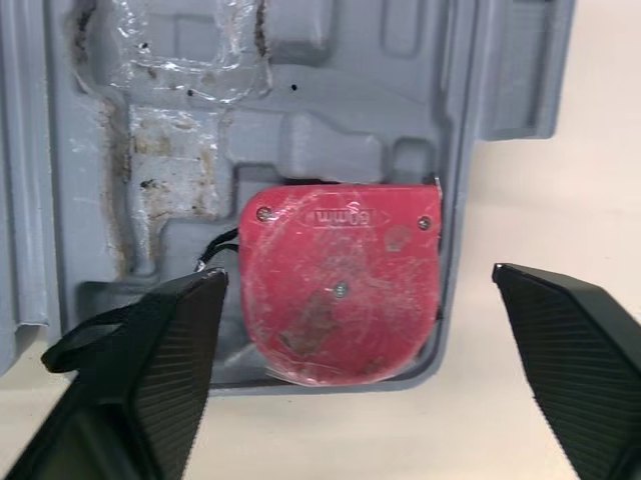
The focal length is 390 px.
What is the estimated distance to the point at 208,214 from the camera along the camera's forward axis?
12.5cm

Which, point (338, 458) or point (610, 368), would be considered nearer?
point (610, 368)

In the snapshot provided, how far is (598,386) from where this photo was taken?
0.212ft

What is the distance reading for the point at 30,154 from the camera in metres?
0.106

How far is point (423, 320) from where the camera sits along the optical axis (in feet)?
0.381

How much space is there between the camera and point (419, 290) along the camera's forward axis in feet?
0.379

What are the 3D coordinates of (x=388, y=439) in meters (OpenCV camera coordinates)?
(0.024, 0.076, 0.151)

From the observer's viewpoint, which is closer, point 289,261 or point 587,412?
point 587,412

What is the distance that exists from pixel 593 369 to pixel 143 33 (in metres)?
0.136

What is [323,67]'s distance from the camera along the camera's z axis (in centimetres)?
11.9

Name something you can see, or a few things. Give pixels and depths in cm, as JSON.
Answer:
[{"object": "red tape measure", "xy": [341, 281], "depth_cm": 11.4}]

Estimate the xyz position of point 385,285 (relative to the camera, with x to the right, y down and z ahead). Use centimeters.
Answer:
(1.8, 1.3, 11.5)

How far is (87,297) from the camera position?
4.61 inches

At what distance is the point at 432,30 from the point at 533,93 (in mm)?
37

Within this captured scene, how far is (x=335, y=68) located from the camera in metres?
0.120

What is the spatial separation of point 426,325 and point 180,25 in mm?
114

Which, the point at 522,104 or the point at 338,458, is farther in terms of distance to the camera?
the point at 338,458

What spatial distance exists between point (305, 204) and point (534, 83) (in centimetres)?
7.0
